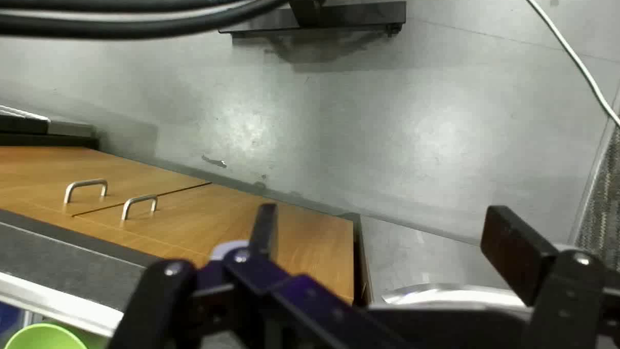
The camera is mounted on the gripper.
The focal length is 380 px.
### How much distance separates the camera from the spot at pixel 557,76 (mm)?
It's 1218 mm away.

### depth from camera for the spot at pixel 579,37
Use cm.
I'd say 120.3 cm.

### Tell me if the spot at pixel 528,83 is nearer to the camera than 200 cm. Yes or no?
Yes.

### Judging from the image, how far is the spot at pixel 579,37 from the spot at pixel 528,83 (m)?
I'd say 0.205 m.

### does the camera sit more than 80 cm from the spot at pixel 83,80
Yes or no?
Yes.

